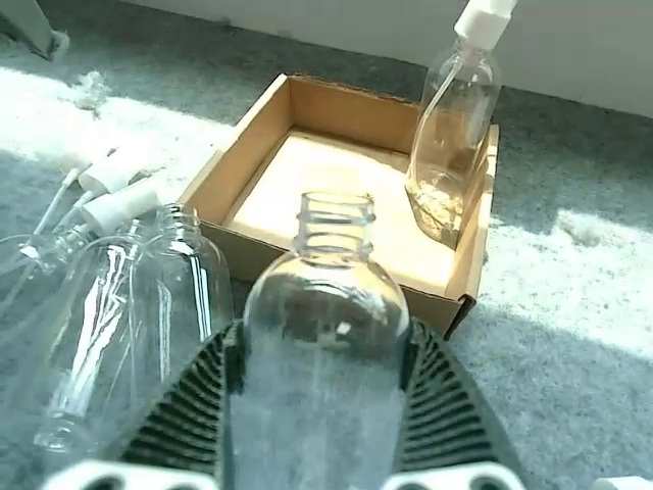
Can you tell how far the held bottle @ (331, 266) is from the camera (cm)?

Around 11.3 cm

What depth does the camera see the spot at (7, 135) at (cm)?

Around 32.2 cm

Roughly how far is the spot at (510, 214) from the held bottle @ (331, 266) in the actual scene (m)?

Around 0.231 m

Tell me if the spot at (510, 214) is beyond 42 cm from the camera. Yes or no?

No

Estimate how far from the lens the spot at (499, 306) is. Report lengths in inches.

Around 10.2 in

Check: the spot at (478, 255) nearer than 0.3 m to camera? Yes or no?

Yes

